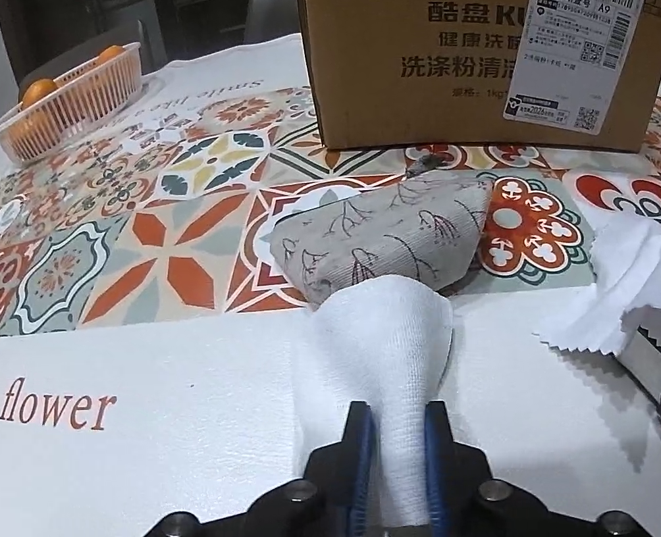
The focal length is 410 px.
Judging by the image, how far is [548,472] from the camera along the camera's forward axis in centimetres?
10.1

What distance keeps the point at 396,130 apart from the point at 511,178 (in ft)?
0.25

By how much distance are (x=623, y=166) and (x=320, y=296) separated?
0.740 feet

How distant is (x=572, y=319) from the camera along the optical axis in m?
0.14

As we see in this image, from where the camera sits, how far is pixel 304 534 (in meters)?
0.07

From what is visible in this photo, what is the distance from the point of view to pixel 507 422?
117 mm

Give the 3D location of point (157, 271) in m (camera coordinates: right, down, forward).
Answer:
(-0.092, 0.000, 0.202)

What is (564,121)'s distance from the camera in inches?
8.65

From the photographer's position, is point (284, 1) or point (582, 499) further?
point (284, 1)

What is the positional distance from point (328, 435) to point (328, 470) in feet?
0.11

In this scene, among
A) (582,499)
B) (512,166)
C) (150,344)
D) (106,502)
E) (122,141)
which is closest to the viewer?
(582,499)

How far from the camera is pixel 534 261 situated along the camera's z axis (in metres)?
0.17

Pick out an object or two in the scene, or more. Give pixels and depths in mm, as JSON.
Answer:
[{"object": "white cloth", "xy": [385, 353], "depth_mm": 121}]

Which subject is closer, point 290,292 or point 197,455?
point 197,455

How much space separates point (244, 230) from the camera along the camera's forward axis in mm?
212

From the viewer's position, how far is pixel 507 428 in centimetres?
11.5

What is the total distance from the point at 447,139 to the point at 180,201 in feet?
0.57

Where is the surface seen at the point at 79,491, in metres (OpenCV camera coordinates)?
(-0.104, 0.082, 0.120)
